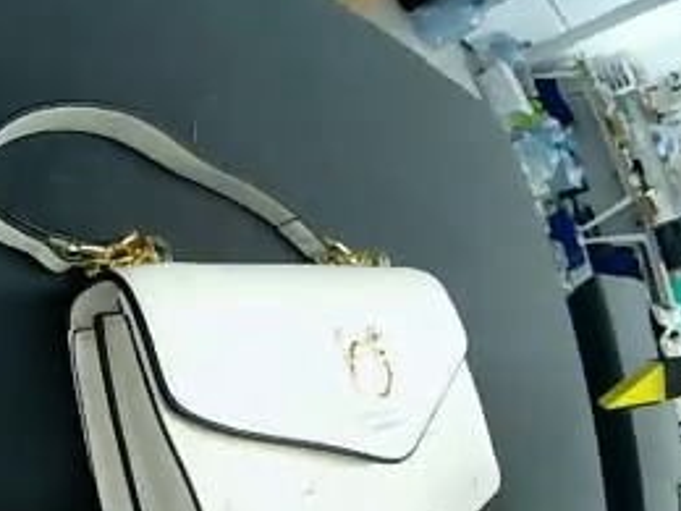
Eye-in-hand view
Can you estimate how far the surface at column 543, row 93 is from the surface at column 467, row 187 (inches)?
The distance is about 165.9 inches.

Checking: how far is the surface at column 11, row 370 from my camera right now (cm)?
16.3 centimeters or so.

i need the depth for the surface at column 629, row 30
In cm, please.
Its depth is about 383.4 centimeters.

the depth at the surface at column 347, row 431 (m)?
Approximately 0.204 meters.

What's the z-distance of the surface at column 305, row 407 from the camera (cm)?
Somewhere near 19.4 centimeters.

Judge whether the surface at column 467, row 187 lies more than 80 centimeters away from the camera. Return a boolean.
false

